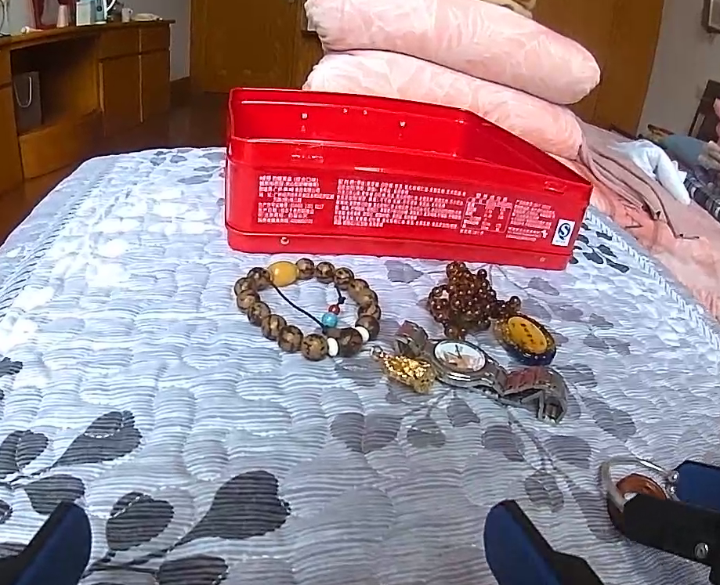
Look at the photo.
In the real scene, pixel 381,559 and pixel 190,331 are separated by 132 millimeters, point to point.
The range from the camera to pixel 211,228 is 305 millimeters.
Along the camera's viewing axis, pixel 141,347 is 193 millimeters out.
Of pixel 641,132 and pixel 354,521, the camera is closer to pixel 354,521.
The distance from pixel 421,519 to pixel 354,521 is 23 millimeters.
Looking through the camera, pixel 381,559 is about 129 millimeters away.
